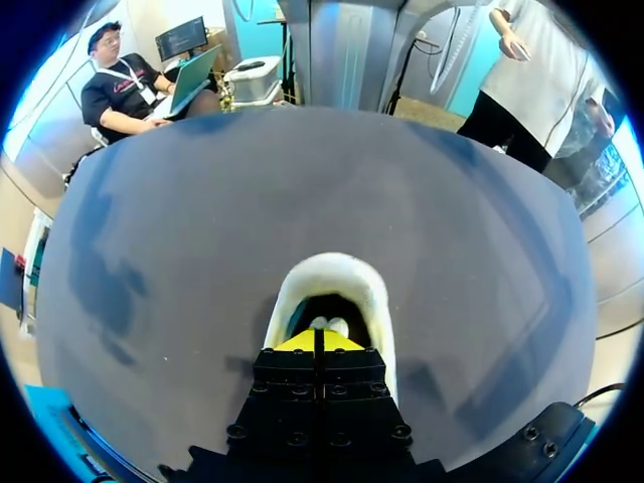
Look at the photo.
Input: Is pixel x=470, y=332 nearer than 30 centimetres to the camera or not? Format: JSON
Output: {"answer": true}
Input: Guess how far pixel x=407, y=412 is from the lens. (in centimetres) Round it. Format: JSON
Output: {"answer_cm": 15}
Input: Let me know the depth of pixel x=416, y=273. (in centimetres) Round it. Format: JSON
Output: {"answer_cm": 20}
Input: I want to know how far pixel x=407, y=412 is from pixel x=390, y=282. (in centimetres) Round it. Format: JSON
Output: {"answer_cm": 14}
